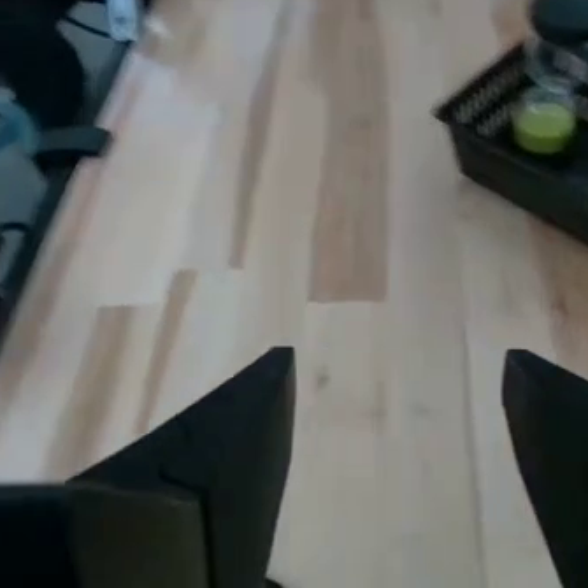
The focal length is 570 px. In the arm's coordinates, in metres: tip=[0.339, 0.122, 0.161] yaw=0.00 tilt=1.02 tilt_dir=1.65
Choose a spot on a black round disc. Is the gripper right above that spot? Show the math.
Black round disc: pixel (569, 7)
Going straight down, the gripper lands at: (419, 562)
Gap right in the image ≈ 0.100 m
Gap up in the image ≈ 0.248 m
Image right, in the arm's axes = (cos(yaw), sin(yaw)) = (cos(0.00), sin(0.00)) = (1.000, 0.000)
Image up, in the arm's axes = (-sin(yaw), cos(yaw)) = (0.000, 1.000)
Move = gap right × image right + gap up × image up = 0.100 × (1.000, 0.000) + 0.248 × (0.000, 1.000) = (0.100, 0.248) m
Goal = tip + move = (0.339, 0.122) + (0.100, 0.248) = (0.439, 0.370) m
Length of the move = √(0.100² + 0.248²) = 0.267 m
Lined up (within 0.02 m)? 0.267 ≥ 0.02, so no
